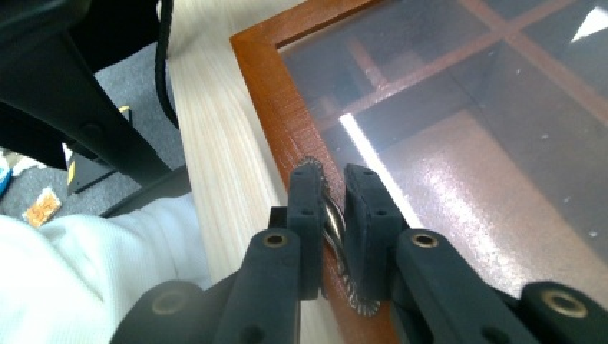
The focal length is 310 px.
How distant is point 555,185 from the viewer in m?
0.17

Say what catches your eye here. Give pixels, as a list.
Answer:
- white sleeve (78, 280)

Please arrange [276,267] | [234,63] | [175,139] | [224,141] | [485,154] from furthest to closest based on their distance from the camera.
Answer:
1. [175,139]
2. [234,63]
3. [224,141]
4. [485,154]
5. [276,267]

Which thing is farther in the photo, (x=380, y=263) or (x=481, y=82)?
(x=481, y=82)

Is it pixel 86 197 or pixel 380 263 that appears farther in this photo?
pixel 86 197

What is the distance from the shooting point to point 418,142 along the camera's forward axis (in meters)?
0.19

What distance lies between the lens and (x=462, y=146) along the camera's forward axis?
184 millimetres

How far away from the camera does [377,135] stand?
0.20 meters

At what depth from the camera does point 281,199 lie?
21.3cm

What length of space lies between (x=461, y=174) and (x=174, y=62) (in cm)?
29.0

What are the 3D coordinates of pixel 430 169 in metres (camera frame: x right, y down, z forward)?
(0.074, -0.001, 0.181)

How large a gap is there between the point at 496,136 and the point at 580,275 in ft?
0.27

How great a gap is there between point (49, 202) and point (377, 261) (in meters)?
2.03

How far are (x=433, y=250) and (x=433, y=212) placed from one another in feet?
0.37

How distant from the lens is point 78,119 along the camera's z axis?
37.6 centimetres

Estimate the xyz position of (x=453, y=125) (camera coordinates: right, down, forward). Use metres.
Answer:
(0.092, -0.028, 0.191)

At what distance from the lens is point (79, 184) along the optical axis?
154.3cm

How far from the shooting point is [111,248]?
0.859ft
